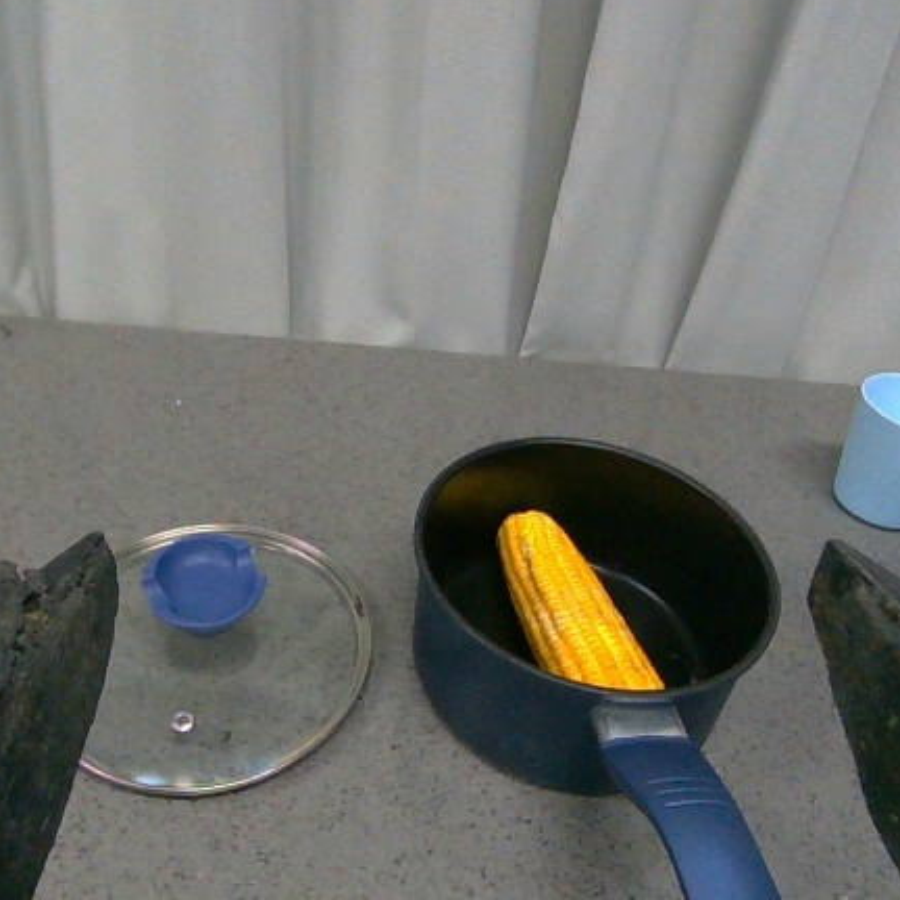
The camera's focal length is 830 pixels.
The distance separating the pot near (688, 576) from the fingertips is 389 millimeters.
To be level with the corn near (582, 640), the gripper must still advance 199 millimeters.
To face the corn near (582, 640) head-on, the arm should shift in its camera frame down.
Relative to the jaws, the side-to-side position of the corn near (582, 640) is 83 millimeters to the right.
